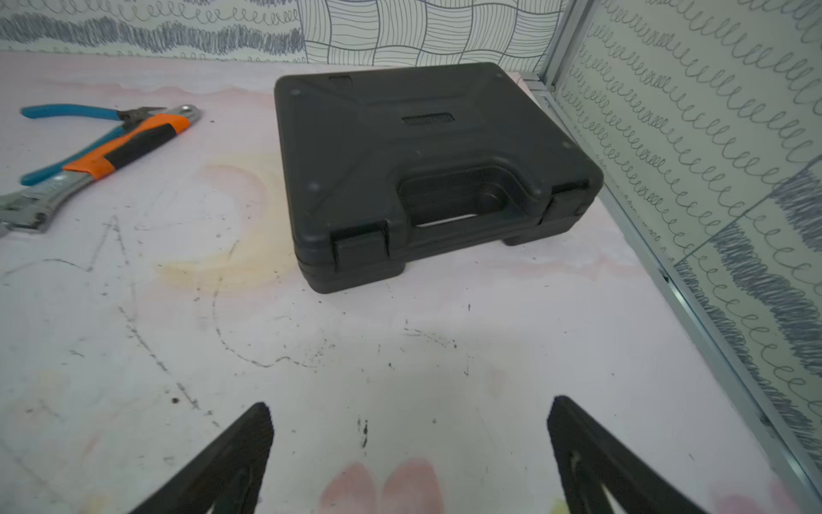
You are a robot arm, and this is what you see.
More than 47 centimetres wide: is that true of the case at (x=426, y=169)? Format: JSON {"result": false}
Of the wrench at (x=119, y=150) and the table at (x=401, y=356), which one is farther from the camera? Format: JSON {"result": "wrench"}
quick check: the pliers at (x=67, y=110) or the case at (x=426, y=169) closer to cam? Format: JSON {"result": "case"}
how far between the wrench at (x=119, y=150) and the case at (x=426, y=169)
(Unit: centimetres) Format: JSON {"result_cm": 28}
